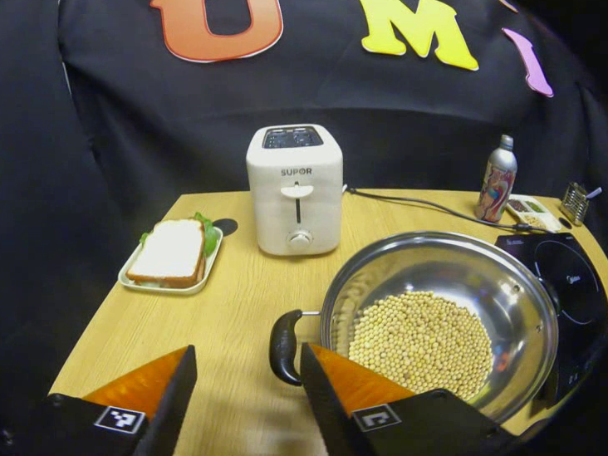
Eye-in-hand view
camera to the sandwich at pixel (171, 254) distance pls
Tell me briefly.
It's roughly 310 mm from the lens.
Work out whether the surface at (440, 88) or the white toaster at pixel (295, 188) is the more distant one. Tell me briefly.
The surface at (440, 88), I'd say.
From the viewpoint of this shot, is the surface at (239, 208) under 1000 mm away?
Yes
Is the surface at (278, 294) nearer to the camera than the surface at (161, 131), or the other way round? Tell me briefly.
The nearer one is the surface at (278, 294).
What is the distance between the camera and the surface at (456, 154)? Tell me briefly.
Approximately 584 mm.
Compute the depth of the surface at (115, 291) in camera coordinates. Tell me briefly.
289 mm.
From where this photo was taken, how far away is the surface at (41, 240)? Tell me briefly.
342 mm from the camera.
